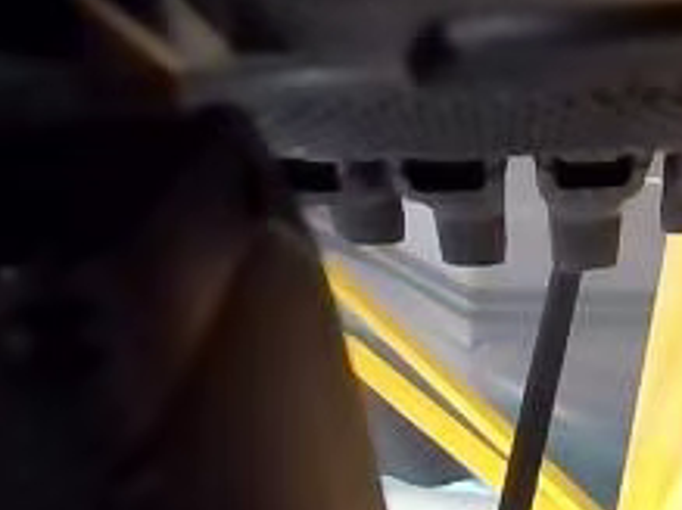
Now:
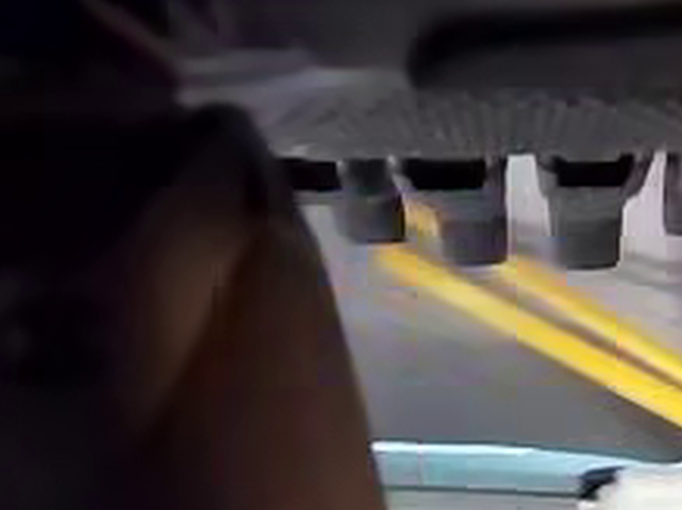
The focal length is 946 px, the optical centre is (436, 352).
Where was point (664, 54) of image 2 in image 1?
on the gripper
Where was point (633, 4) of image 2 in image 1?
on the gripper
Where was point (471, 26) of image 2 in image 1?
on the gripper
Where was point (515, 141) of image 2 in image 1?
on the gripper
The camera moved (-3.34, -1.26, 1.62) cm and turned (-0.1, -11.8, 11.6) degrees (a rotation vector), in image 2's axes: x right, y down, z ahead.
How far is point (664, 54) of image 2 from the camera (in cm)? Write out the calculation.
Match in image 1: it moves with the camera, so can't triangulate
Estimated depth ~ 6.8 cm
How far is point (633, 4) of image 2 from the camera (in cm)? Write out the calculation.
Match in image 1: it moves with the camera, so can't triangulate
Estimated depth ~ 6.3 cm
